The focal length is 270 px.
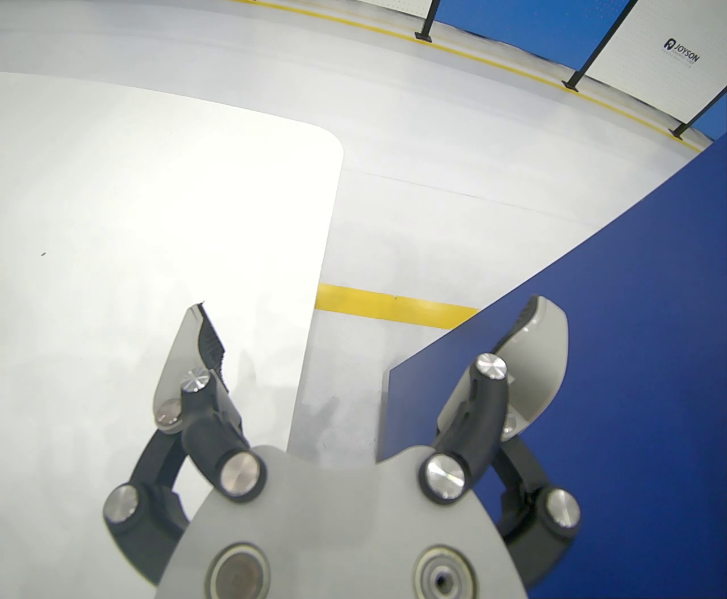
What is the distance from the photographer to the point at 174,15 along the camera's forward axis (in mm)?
1542

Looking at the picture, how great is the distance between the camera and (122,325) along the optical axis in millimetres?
198

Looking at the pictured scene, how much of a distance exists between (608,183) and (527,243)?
96.2 cm

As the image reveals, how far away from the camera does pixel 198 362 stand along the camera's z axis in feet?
0.299

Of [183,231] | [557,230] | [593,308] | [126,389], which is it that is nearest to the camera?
[126,389]

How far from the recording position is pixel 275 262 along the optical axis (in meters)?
0.247

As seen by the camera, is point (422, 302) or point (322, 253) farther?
point (422, 302)

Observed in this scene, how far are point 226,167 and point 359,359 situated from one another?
0.694m

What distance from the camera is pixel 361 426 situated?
30.76 inches

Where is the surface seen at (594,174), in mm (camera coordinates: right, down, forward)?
(1476, -709, 1563)

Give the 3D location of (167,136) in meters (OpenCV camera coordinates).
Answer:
(-0.211, -0.172, 0.295)

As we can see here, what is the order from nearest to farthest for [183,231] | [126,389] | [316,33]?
[126,389], [183,231], [316,33]

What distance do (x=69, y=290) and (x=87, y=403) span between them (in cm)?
9.2

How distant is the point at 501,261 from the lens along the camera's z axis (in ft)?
3.734

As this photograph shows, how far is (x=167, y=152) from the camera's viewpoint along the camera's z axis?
28.4 cm

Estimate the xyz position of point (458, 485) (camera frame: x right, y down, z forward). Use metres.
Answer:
(0.022, 0.042, 0.056)

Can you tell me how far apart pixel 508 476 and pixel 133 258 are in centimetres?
28.7

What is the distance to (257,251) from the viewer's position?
249 mm

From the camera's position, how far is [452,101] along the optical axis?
1.592 metres

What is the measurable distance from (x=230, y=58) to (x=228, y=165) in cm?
166.9

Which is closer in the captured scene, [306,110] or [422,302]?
[422,302]

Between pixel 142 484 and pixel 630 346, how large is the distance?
0.856ft

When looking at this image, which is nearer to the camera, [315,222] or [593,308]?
[593,308]
